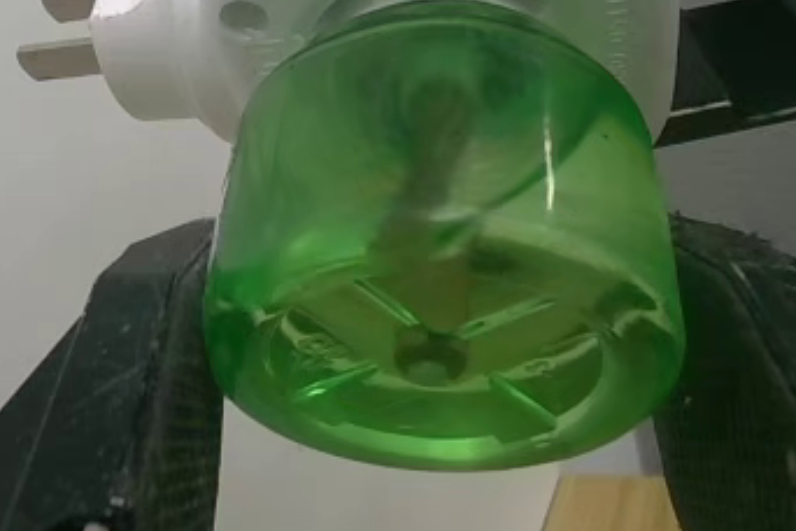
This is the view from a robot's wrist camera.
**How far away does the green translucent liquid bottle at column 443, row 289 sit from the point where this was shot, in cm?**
7 cm

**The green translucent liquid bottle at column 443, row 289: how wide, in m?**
0.04 m

